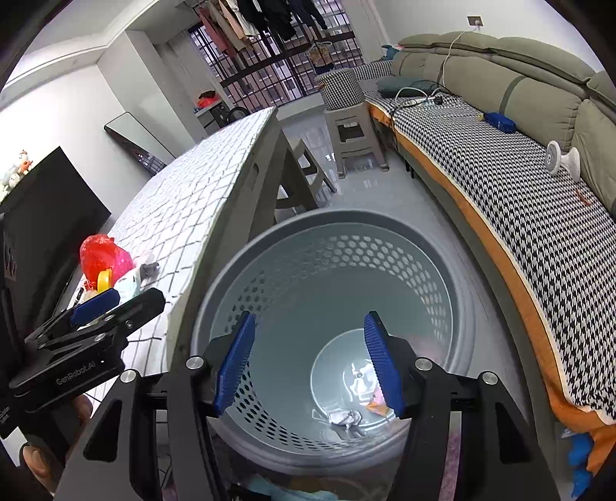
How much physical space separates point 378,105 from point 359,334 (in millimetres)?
1438

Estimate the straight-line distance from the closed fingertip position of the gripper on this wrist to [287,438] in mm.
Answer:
136

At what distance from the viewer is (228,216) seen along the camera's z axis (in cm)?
34.5

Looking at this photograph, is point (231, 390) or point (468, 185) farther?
point (468, 185)

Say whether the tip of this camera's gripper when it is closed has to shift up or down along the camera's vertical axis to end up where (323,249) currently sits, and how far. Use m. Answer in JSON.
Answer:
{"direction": "up", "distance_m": 0.054}

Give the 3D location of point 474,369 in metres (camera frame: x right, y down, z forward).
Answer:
(0.549, 0.351, 0.584)

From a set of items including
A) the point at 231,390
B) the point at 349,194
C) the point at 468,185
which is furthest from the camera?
the point at 349,194

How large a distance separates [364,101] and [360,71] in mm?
1388

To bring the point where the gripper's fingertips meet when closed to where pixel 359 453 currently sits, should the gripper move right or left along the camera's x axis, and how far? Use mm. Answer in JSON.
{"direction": "right", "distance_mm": 30}

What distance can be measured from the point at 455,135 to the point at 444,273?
2.906 feet

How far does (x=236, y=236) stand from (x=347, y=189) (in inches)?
51.57

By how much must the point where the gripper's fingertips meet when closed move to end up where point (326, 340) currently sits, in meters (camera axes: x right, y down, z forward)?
(0.032, 0.110, 0.303)

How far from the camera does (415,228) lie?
0.200m

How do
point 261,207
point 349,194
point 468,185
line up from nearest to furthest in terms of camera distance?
1. point 261,207
2. point 468,185
3. point 349,194

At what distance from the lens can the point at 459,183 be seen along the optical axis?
0.618 m

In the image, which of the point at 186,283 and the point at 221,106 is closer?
the point at 186,283

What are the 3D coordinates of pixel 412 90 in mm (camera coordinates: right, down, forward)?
(634, -1062, 1066)

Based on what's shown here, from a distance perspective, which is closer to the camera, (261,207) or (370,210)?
(370,210)

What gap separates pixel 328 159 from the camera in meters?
1.861

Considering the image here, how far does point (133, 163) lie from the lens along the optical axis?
1741 millimetres

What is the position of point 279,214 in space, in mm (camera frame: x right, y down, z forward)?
(-172, -285, 1356)

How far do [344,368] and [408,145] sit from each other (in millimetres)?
1022

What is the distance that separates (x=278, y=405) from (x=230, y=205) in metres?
0.303

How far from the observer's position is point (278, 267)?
0.307 m

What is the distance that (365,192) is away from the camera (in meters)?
1.438

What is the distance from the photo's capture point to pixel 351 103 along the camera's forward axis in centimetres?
122.8

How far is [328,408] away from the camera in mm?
344
